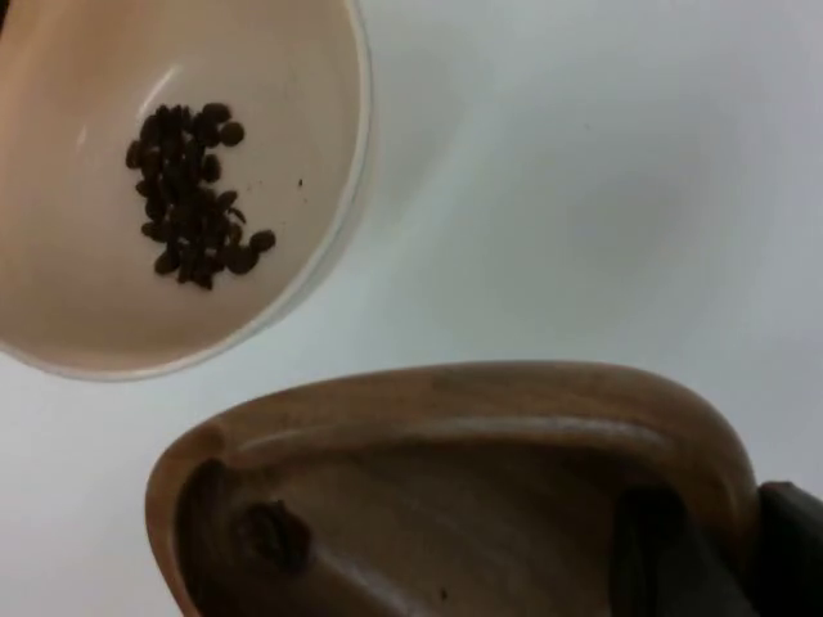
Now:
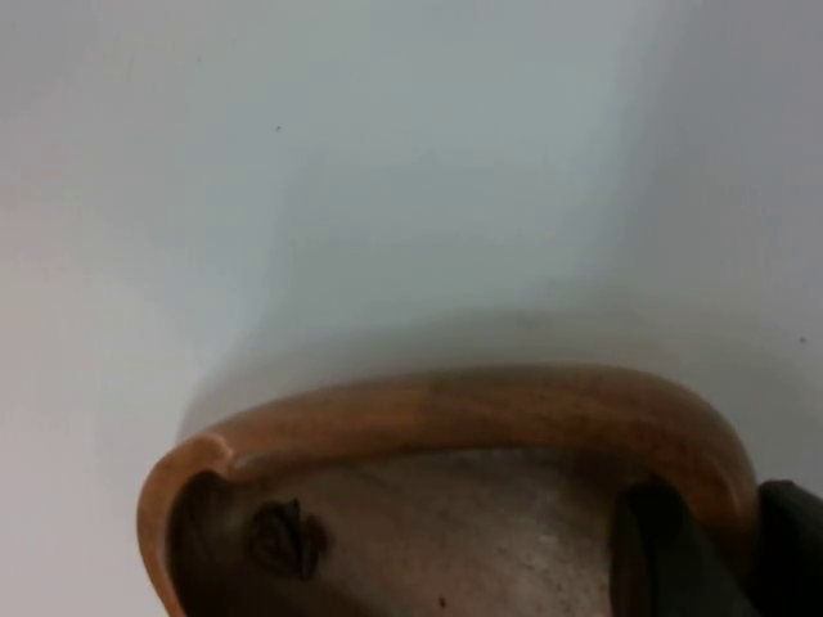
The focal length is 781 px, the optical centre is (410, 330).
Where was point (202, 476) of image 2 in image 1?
moved
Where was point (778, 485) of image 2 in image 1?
on the gripper
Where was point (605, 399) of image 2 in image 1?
moved
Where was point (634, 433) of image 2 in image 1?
moved
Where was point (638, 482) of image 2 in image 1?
on the gripper
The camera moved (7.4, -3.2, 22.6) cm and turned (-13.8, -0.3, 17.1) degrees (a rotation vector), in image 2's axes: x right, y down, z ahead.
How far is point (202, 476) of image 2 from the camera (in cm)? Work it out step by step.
In image 1: it moved, so can't triangulate
Depth ≈ 12.9 cm
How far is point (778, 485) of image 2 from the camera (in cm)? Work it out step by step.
In image 1: it moves with the camera, so can't triangulate
Depth ≈ 11.8 cm
